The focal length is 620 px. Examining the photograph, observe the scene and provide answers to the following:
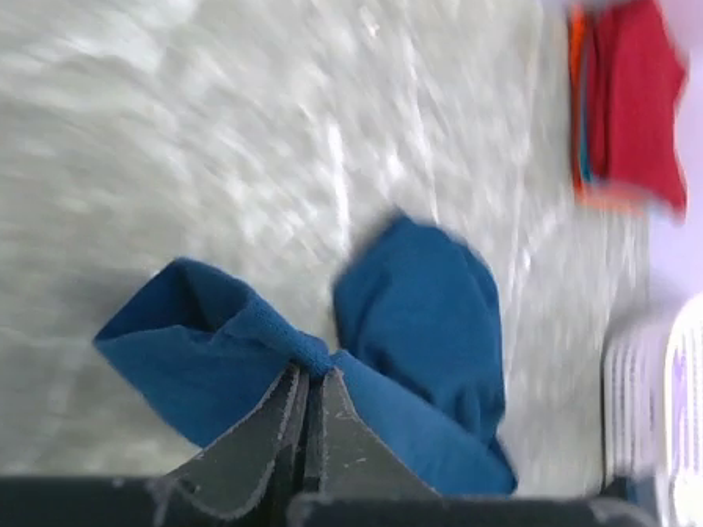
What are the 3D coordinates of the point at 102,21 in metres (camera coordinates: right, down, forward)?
(-0.127, -0.124, 0.318)

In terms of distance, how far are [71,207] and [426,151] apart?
298 millimetres

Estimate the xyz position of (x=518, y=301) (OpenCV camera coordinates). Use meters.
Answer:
(0.168, 0.039, 0.621)

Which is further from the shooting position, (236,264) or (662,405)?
(662,405)

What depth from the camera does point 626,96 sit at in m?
0.687

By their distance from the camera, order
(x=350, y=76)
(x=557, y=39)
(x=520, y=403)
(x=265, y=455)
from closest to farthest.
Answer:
(x=265, y=455) < (x=350, y=76) < (x=520, y=403) < (x=557, y=39)

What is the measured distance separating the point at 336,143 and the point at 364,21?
9.9 centimetres

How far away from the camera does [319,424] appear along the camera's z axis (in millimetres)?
101

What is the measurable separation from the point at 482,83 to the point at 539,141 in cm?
11.5

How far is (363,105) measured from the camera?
0.459 metres

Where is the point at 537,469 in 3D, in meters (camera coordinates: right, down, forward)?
(0.198, 0.220, 0.643)

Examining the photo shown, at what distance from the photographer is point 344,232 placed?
1.448 ft

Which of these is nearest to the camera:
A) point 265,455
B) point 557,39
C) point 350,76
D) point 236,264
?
point 265,455

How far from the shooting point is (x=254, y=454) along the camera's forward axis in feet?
0.285

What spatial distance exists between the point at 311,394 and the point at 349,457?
36 millimetres

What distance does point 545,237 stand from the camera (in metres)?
0.662

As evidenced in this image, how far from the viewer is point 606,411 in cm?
76.1

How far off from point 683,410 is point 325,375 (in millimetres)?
908

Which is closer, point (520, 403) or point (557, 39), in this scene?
point (520, 403)

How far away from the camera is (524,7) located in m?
0.639

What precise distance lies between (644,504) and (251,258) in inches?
11.23

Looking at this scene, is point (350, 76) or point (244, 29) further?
point (350, 76)

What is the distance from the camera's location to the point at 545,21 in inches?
26.38
